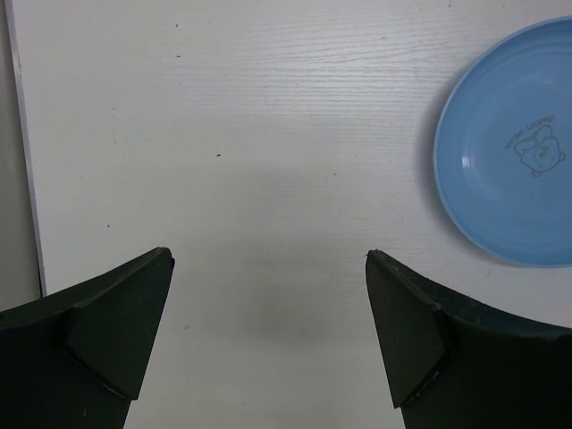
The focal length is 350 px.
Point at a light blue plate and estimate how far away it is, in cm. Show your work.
Location: (503, 152)
Edges: (502, 41), (502, 257)
Span in pixels = 257 - 41 = 216 px
Real span ~ 17.9 cm
Distance = focal length * real span / span in pixels = 350 * 17.9 / 216 = 29.0 cm
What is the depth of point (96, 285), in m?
0.101
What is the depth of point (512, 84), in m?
0.292
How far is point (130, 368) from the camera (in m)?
0.113
